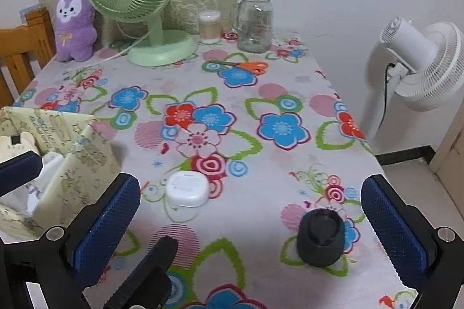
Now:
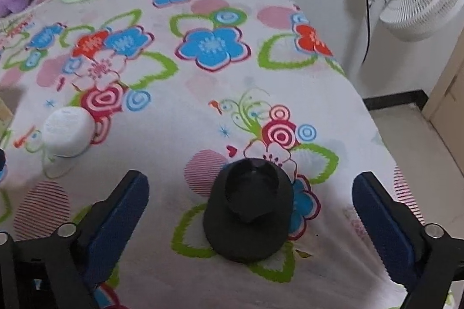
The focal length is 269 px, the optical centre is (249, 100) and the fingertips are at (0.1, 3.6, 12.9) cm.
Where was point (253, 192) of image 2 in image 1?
[324, 227]
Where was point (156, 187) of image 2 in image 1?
[264, 226]
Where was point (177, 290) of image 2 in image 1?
[285, 284]
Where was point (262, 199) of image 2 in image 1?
[329, 231]
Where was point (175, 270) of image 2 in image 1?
[283, 274]
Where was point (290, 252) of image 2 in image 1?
[345, 260]
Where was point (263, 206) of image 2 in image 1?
[331, 235]
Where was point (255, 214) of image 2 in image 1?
[326, 239]
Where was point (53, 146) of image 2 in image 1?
[180, 199]
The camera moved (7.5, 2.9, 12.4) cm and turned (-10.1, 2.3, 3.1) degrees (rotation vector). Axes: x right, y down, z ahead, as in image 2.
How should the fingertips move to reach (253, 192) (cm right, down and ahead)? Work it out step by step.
Same point in image 1: (324, 227)
Lens distortion: too large to triangulate
Depth ≈ 16.2 cm
Right of the camera ≈ 0.2 cm
Down from the camera ≈ 5.8 cm
From the fingertips = (right, down, depth) − fingertips = (0.2, 5.8, 16.2) − (0.1, 3.6, 12.9) = (0.1, 2.2, 3.3) cm
Would the fingertips close on that exact spot? no
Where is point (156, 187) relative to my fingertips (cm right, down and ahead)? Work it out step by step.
Same point in image 1: (264, 226)
Lens distortion: too large to triangulate
Depth ≈ 17.1 cm
Right of the camera ≈ -6.5 cm
Down from the camera ≈ 6.1 cm
From the fingertips = (right, down, depth) − fingertips = (-6.5, 6.1, 17.1) − (0.1, 3.6, 12.9) = (-6.6, 2.5, 4.2) cm
Would the fingertips close on that exact spot? no
